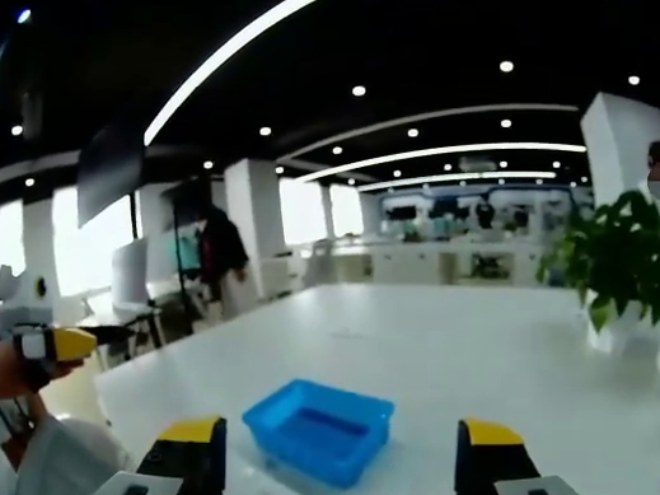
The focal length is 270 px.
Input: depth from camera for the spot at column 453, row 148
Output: 414.3 centimetres
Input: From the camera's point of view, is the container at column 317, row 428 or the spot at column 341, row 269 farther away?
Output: The spot at column 341, row 269
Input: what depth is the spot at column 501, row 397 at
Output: 30.7 centimetres
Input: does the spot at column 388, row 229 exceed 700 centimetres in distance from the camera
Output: No
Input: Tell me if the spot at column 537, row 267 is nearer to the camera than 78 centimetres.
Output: No
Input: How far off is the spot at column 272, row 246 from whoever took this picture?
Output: 414.4 centimetres
